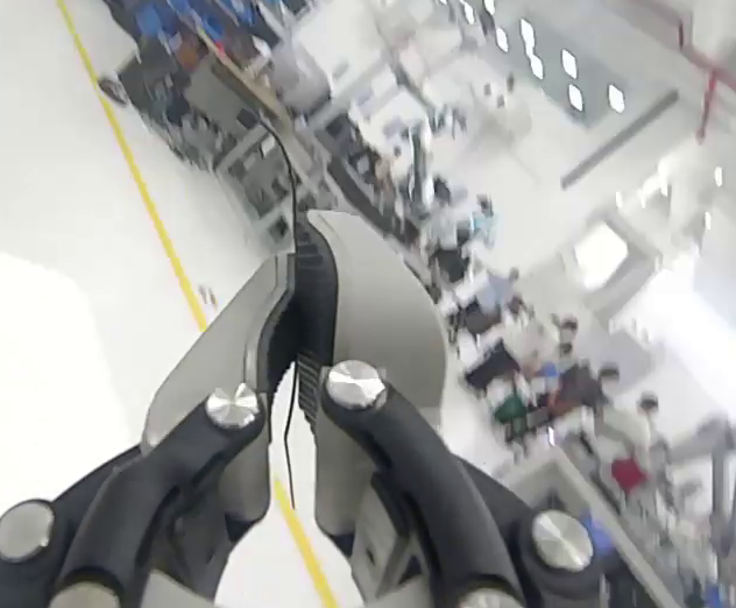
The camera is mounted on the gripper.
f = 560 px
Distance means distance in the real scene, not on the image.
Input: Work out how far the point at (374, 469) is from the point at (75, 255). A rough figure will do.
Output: Looks like 8 ft.
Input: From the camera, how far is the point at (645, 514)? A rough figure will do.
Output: About 12 ft.
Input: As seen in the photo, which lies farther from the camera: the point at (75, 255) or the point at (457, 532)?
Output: The point at (75, 255) is further away.
